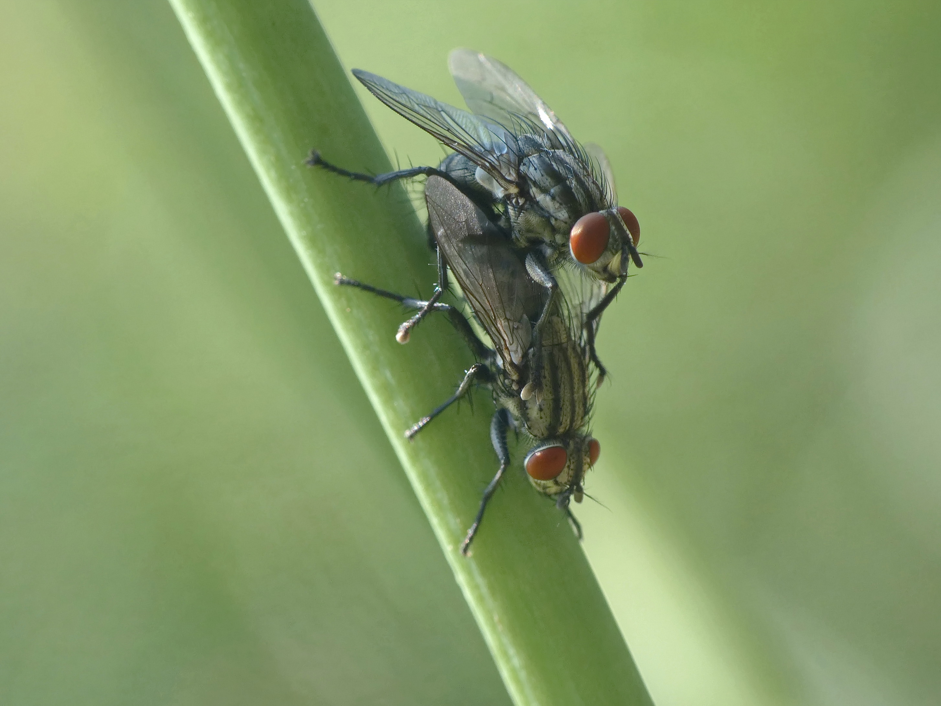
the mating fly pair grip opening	0.7 centimetres
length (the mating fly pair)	1.2 centimetres
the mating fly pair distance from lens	2.7 centimetres
